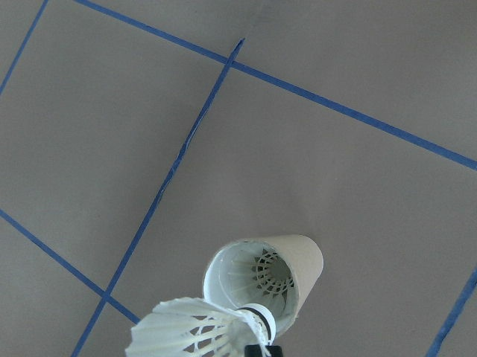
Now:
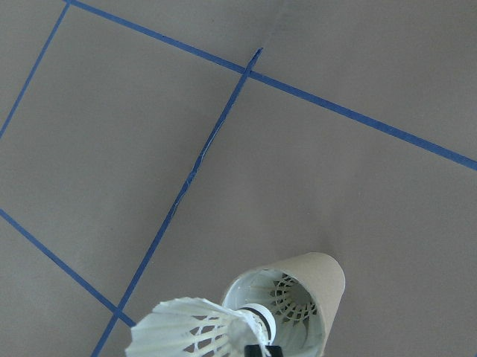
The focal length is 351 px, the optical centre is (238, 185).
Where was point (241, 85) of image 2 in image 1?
[224, 75]
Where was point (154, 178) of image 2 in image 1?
[140, 166]
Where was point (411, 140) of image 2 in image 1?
[383, 128]
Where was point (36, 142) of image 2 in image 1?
[20, 131]
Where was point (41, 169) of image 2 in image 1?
[26, 158]
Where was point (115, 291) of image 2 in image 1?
[103, 276]
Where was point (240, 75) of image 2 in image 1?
[223, 65]
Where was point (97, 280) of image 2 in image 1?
[85, 266]
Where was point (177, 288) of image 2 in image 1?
[163, 271]
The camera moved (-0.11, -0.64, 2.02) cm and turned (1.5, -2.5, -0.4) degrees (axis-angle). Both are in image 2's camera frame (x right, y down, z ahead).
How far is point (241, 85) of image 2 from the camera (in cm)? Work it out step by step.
In image 1: (224, 75)
Lens distortion: small
With the camera's turn undone = (224, 75) rotated by (-1.5, 2.5, 0.4) degrees = (240, 85)
Parallax in x = 240 - 241 = -1 px, too small to triangulate
Depth: about 49.4 cm
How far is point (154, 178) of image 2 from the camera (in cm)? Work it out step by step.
In image 1: (140, 166)
Lens distortion: small
With the camera's turn undone = (140, 166) rotated by (-1.5, 2.5, 0.4) degrees = (157, 175)
Parallax in x = 157 - 154 = 3 px, too small to triangulate
Depth: about 52.0 cm
